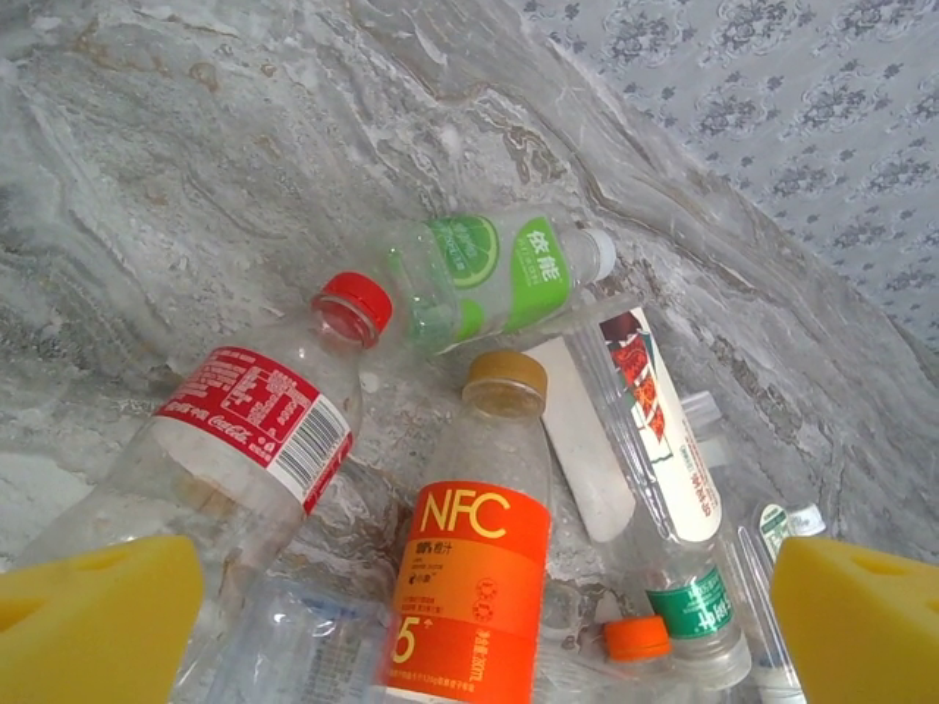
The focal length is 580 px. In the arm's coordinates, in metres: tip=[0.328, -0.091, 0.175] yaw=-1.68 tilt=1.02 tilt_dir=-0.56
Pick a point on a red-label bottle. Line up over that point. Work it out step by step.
Red-label bottle: pixel (250, 426)
Spot straight below the gripper: (240, 595)
Gap right in the picture ≈ -0.019 m
Gap up in the picture ≈ 0.046 m
Picture right, in the arm's axes = (cos(yaw), sin(yaw)) = (cos(-1.68), sin(-1.68)) = (-0.109, -0.994)
Picture up, in the arm's axes = (-sin(yaw), cos(yaw)) = (0.994, -0.109)
Move = gap right × picture right + gap up × picture up = -0.019 × (-0.109, -0.994) + 0.046 × (0.994, -0.109) = (0.048, 0.014) m
Goal = tip + move = (0.328, -0.091) + (0.048, 0.014) = (0.376, -0.077) m
Distance to move = √(0.048² + 0.014²) = 0.050 m
Lined up to begin with (within 0.02 m)? 0.050 ≥ 0.02, so no
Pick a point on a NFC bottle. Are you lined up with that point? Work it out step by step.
NFC bottle: pixel (477, 587)
Spot straight below the gripper: (240, 595)
Gap right in the picture ≈ 0.069 m
Gap up in the picture ≈ 0.003 m
Picture right, in the arm's axes = (cos(yaw), sin(yaw)) = (cos(-1.68), sin(-1.68)) = (-0.109, -0.994)
Picture up, in the arm's axes = (-sin(yaw), cos(yaw)) = (0.994, -0.109)
Move = gap right × picture right + gap up × picture up = 0.069 × (-0.109, -0.994) + 0.003 × (0.994, -0.109) = (-0.005, -0.069) m
Goal = tip + move = (0.328, -0.091) + (-0.005, -0.069) = (0.323, -0.160) m
Distance to move = √((-0.005)² + (-0.069)²) = 0.069 m
Lined up (within 0.02 m)? 0.069 ≥ 0.02, so no
